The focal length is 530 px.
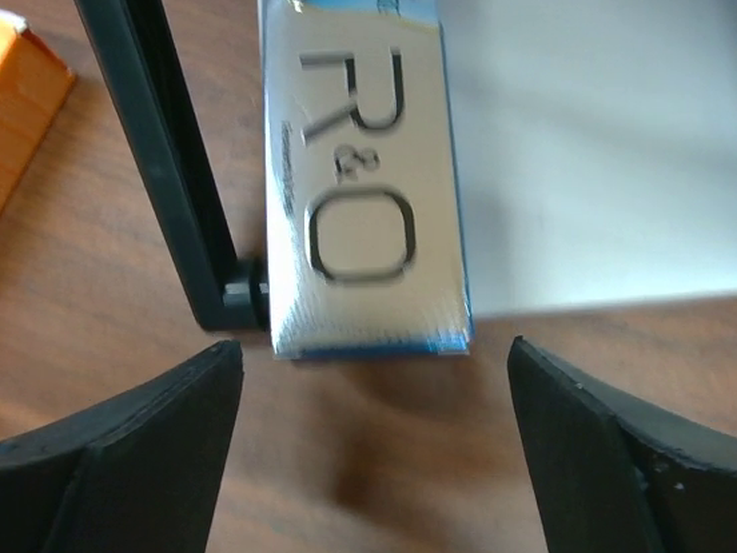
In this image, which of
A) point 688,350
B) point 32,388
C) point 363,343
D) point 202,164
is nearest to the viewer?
point 363,343

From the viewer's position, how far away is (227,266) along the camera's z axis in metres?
0.170

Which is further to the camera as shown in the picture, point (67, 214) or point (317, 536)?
point (67, 214)

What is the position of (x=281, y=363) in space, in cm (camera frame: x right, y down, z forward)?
(-3.2, 3.2, 19.1)

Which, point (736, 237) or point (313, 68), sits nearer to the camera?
point (313, 68)

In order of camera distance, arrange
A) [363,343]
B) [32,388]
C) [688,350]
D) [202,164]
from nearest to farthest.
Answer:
[363,343]
[202,164]
[688,350]
[32,388]

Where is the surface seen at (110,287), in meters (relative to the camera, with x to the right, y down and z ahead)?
(-0.099, 0.004, 0.203)

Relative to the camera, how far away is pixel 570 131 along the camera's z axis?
168mm

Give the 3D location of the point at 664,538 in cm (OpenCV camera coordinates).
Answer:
(4.0, 3.6, 6.9)

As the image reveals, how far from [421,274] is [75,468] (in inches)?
3.10

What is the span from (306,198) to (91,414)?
0.066 m

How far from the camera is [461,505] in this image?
0.581 feet

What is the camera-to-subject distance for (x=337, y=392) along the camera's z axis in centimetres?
18.8

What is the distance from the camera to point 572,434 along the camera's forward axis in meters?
0.103

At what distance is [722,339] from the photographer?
0.178 metres

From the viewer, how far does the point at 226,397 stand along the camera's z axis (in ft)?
0.449

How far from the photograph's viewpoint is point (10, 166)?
206 millimetres

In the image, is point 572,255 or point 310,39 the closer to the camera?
point 310,39

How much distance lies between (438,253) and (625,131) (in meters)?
0.088

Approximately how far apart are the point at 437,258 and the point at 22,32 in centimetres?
17.3

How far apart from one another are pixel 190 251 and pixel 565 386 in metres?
0.112

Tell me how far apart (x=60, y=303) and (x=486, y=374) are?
6.45 inches

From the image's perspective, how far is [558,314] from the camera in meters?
0.185
